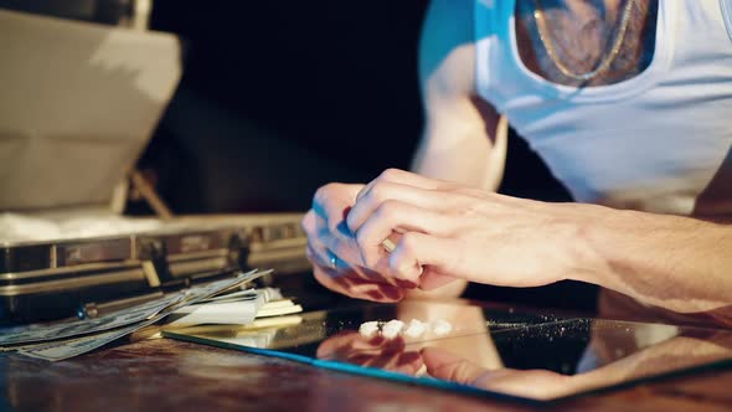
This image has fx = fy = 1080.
[request] Looking at this photo, what's the depth of the banknote near (118, 333)? Measure in centimetres.
[reply] 57.4 centimeters
[request] Would the surface at (706, 248) be more than 86 centimeters from the camera in this shot? Yes or no?
[reply] no
[request] delta depth the surface at (562, 40) vs the surface at (709, 6)? Measure in centimetres.
[reply] 12.1 centimeters
[request] What depth does the camera see the surface at (613, 24) at? Measure in centimetres.
[reply] 75.2 centimeters
[request] How far do you reckon the surface at (562, 40) is from the banknote near (118, 333)? Measure in centimetres.
[reply] 39.8 centimeters
